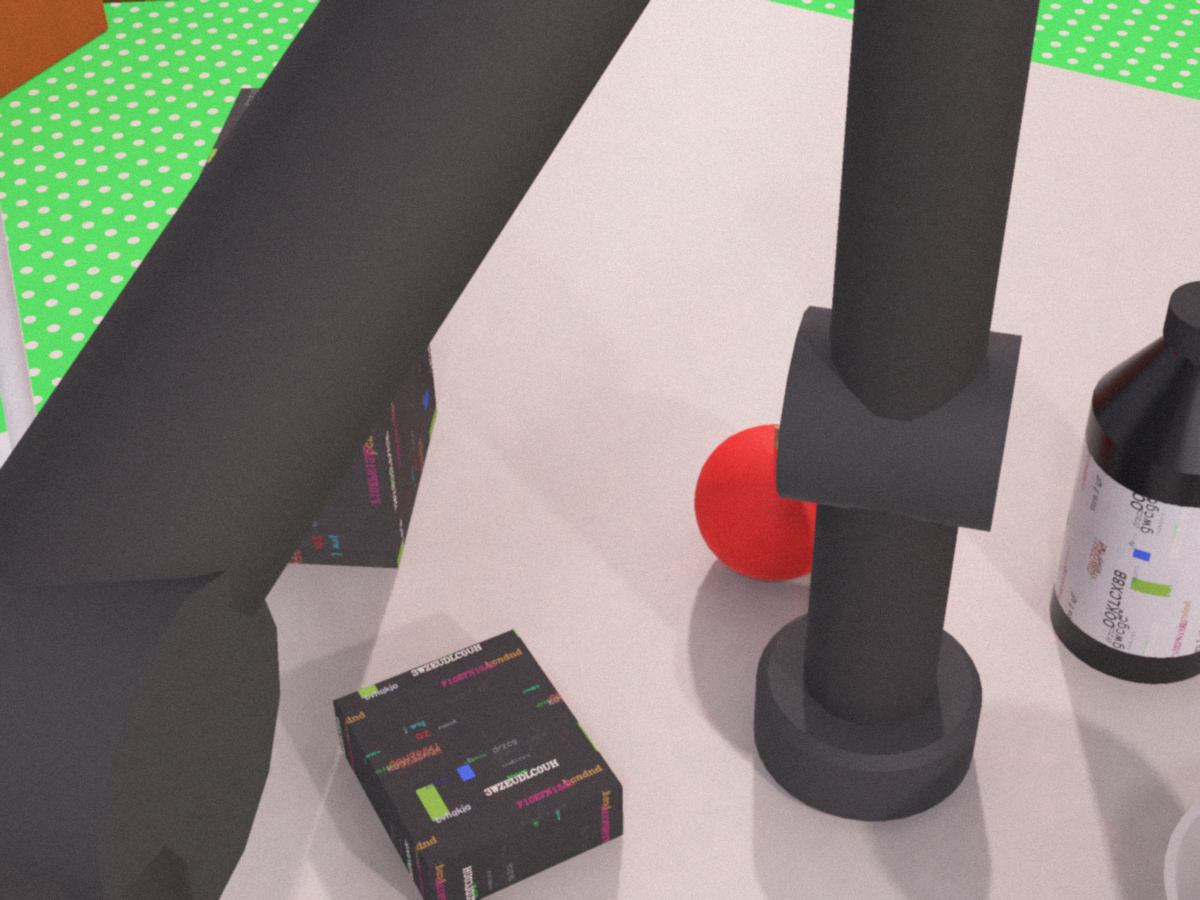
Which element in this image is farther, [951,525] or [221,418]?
[951,525]

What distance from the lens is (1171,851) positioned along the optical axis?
51.0 centimetres

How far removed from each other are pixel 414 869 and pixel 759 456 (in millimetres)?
205

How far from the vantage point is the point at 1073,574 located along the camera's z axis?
2.192 feet

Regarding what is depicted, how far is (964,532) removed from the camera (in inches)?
29.05

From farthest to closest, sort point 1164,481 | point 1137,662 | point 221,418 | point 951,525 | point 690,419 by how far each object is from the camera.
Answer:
1. point 690,419
2. point 1137,662
3. point 1164,481
4. point 951,525
5. point 221,418

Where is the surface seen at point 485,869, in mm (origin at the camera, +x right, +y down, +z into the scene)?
(-38, 140, 597)

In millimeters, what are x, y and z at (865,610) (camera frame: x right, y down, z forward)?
(86, 52, 581)

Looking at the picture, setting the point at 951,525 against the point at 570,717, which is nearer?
the point at 951,525

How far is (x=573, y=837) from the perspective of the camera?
0.61 m

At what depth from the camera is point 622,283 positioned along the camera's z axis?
87.6 centimetres

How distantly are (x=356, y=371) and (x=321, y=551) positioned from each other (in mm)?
453

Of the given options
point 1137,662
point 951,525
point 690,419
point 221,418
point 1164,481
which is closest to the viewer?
point 221,418

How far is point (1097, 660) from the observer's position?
676 mm

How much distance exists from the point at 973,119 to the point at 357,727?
0.31 m

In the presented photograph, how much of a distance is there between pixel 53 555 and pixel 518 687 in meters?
0.39

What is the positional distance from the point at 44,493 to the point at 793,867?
40.0 centimetres

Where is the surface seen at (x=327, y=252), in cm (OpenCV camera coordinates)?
(-4.2, -3.0, 27.6)

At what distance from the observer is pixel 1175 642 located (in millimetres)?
658

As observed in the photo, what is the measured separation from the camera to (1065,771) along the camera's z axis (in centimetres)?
64.3

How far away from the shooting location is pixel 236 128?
290 mm

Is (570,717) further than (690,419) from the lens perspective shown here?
No

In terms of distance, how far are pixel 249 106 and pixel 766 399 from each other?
20.96 inches
